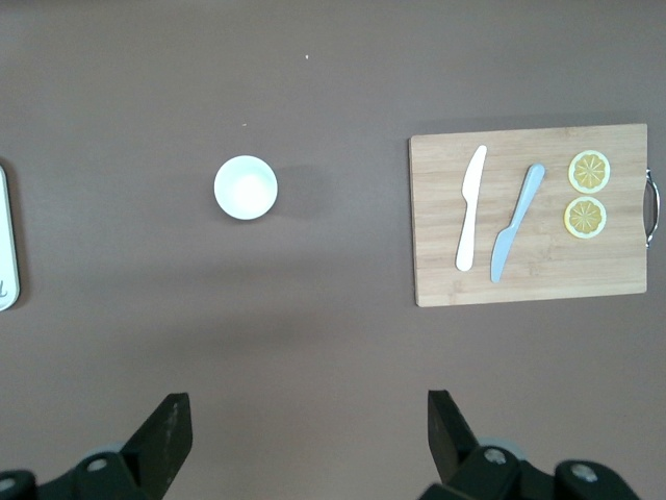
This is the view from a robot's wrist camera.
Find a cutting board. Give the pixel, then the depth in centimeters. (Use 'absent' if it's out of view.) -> 562,265, 55.9 centimeters
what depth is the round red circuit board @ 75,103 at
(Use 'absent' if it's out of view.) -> absent
